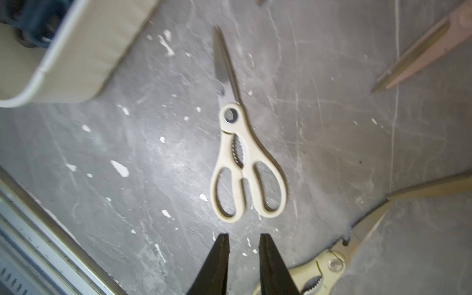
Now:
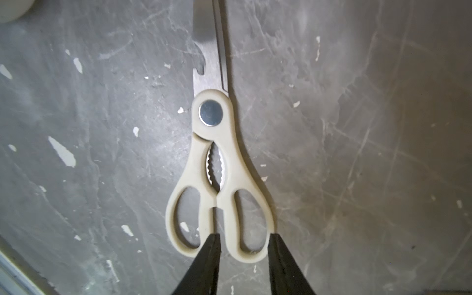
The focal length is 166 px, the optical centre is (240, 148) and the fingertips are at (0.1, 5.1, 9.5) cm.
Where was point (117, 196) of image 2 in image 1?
[156, 188]
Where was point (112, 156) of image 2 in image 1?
[150, 161]
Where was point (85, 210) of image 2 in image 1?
[136, 206]
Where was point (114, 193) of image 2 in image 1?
[154, 187]
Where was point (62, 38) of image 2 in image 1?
[116, 99]
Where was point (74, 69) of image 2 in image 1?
[123, 114]
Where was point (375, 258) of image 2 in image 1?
[339, 179]
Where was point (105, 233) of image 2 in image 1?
[151, 221]
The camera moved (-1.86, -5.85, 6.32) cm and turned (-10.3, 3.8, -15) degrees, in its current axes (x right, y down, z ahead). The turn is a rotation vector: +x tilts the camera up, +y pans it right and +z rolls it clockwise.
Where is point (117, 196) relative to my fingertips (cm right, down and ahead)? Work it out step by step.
Match in image 1: (156, 188)
Lens distortion: small
Without the rotation = (156, 188) rotated by (10.3, -3.8, 15) degrees = (139, 134)
Disparity in y = 134 − 196 = -62 px
Pixels from centre = 134 − 148 = -14 px
Depth = (focal length × move down − pixels from centre × move ahead) / disparity = (166 × (-5.85) − (-14) × 6.32) / (-62) = (-971.1 − (-88.48)) / (-62) = -882.62 / (-62) = 14.2 cm
Right of the camera ≈ -10.6 cm
Down from the camera ≈ 3.8 cm
Offset = (right, down, depth) − fingertips = (-10.6, 3.8, 14.2) − (0.1, 5.1, 9.5) = (-10.7, -1.3, 4.7) cm
Is that point where the fingertips would close? no
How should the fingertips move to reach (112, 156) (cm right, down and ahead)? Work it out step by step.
Match in image 1: (150, 161)
Lens distortion: small
Without the rotation = (150, 161) rotated by (10.3, -3.8, 15) degrees = (137, 105)
Disparity in y = 105 − 156 = -51 px
Pixels from centre = 105 − 148 = -43 px
Depth = (focal length × move down − pixels from centre × move ahead) / disparity = (166 × (-5.85) − (-43) × 6.32) / (-51) = (-971.1 − (-271.76)) / (-51) = -699.34 / (-51) = 13.7 cm
Right of the camera = (x − centre x) × depth / focal length = (112 − 240) × 13.7 / 166 = -10.6 cm
Down from the camera = (y − centre y) × depth / focal length = (156 − 148) × 13.7 / 166 = 0.7 cm
Offset = (right, down, depth) − fingertips = (-10.6, 0.7, 13.7) − (0.1, 5.1, 9.5) = (-10.7, -4.4, 4.2) cm
Is that point where the fingertips would close? no
